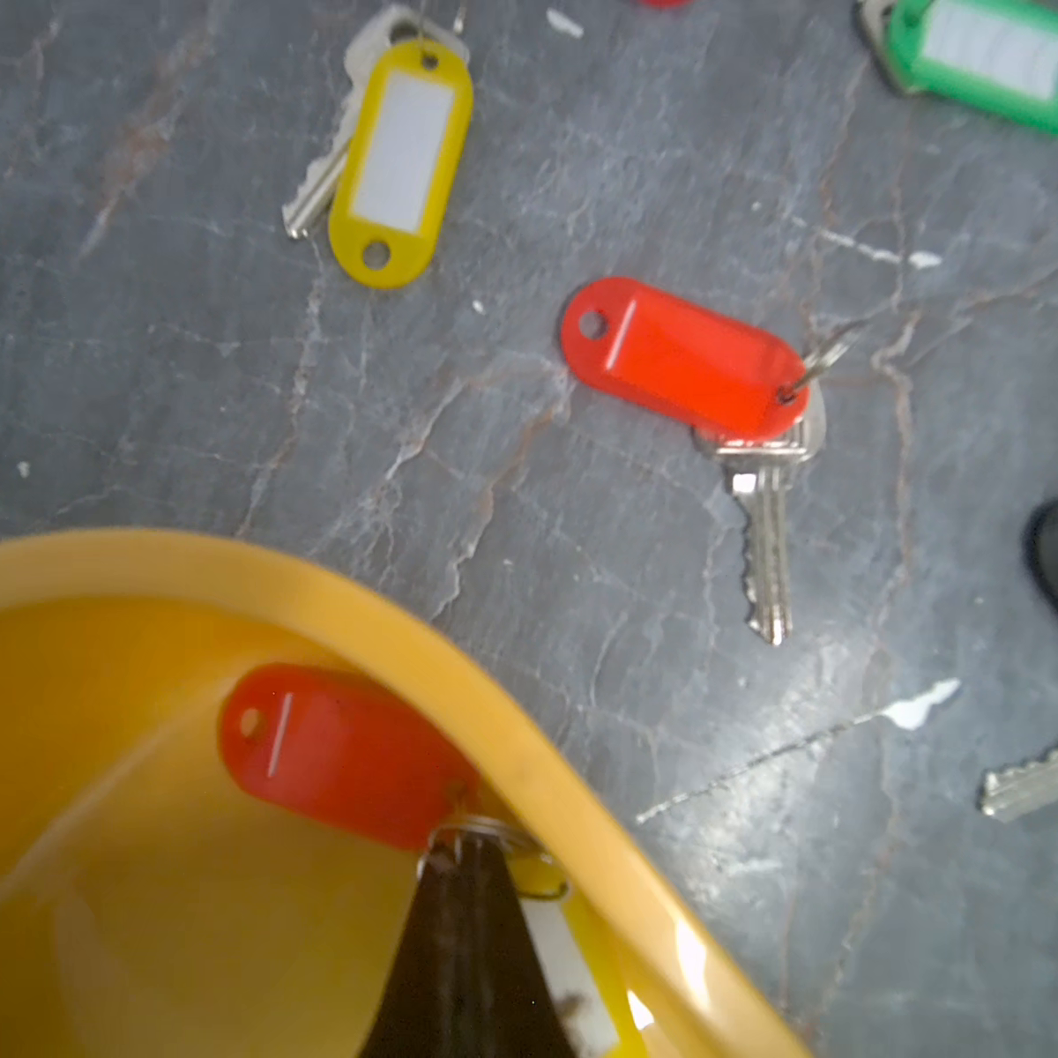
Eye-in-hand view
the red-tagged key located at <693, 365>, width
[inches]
My estimate is 0.9 in.
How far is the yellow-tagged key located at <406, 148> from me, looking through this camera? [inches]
Roughly 4.8 in.
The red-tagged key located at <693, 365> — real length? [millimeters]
It measures roughly 50 mm.
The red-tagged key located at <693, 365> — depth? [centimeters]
Approximately 11.7 cm.
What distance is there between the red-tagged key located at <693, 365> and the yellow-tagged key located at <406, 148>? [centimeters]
About 7.2 cm apart.
